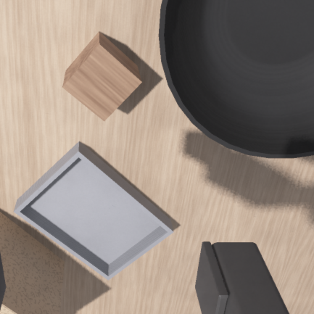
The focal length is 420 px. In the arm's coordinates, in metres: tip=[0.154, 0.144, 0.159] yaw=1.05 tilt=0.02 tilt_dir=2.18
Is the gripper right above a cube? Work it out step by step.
Cube: at (101, 77)
Spot straight below the gripper: (97, 81)
Offset right in the image ≈ 0.002 m
Offset up in the image ≈ 0.002 m
Image right, in the arm's axes = (cos(yaw), sin(yaw)) = (cos(1.05), sin(1.05)) = (0.498, 0.867)
Image up, in the arm's axes = (-sin(yaw), cos(yaw)) = (-0.867, 0.498)
Move = offset right · image right + offset up · image up = 0.002 · (0.498, 0.867) + 0.002 · (-0.867, 0.498) = (-0.001, 0.003) m
New position = tip + move = (0.154, 0.144) + (-0.001, 0.003) = (0.153, 0.147) m
Distance to move = √((-0.001)² + 0.003²) = 0.003 m
Lined up (within 0.02 m)? 0.003 < 0.02, so yes
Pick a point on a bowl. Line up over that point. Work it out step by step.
Bowl: at (249, 72)
Spot straight below the gripper: (97, 81)
Offset right in the image ≈ 0.103 m
Offset up in the image ≈ -0.004 m
Image right, in the arm's axes = (cos(yaw), sin(yaw)) = (cos(1.05), sin(1.05)) = (0.498, 0.867)
Image up, in the arm's axes = (-sin(yaw), cos(yaw)) = (-0.867, 0.498)
Move = offset right · image right + offset up · image up = 0.103 · (0.498, 0.867) + (-0.004) · (-0.867, 0.498) = (0.055, 0.087) m
New position = tip + move = (0.154, 0.144) + (0.055, 0.087) = (0.209, 0.231) m
Distance to move = √(0.055² + 0.087²) = 0.103 m
Lined up before moving (within 0.02 m)? 0.103 ≥ 0.02, so no
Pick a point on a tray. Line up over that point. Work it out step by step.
Tray: at (93, 212)
Spot straight below the gripper: (97, 81)
Offset right in the image ≈ -0.005 m
Offset up in the image ≈ -0.123 m
Image right, in the arm's axes = (cos(yaw), sin(yaw)) = (cos(1.05), sin(1.05)) = (0.498, 0.867)
Image up, in the arm's axes = (-sin(yaw), cos(yaw)) = (-0.867, 0.498)
Move = offset right · image right + offset up · image up = -0.005 · (0.498, 0.867) + (-0.123) · (-0.867, 0.498) = (0.104, -0.066) m
New position = tip + move = (0.154, 0.144) + (0.104, -0.066) = (0.258, 0.078) m
Distance to move = √(0.104² + (-0.066)²) = 0.123 m
Lined up before moving (within 0.02 m)? 0.123 ≥ 0.02, so no
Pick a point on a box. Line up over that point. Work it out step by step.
Box: at (23, 280)
Spot straight below the gripper: (97, 81)
Offset right in the image ≈ -0.057 m
Offset up in the image ≈ -0.149 m
Image right, in the arm's axes = (cos(yaw), sin(yaw)) = (cos(1.05), sin(1.05)) = (0.498, 0.867)
Image up, in the arm's axes = (-sin(yaw), cos(yaw)) = (-0.867, 0.498)
Move = offset right · image right + offset up · image up = -0.057 · (0.498, 0.867) + (-0.149) · (-0.867, 0.498) = (0.101, -0.124) m
New position = tip + move = (0.154, 0.144) + (0.101, -0.124) = (0.255, 0.020) m
Distance to move = √(0.101² + (-0.124)²) = 0.160 m
Lined up before moving (within 0.02 m)? 0.160 ≥ 0.02, so no
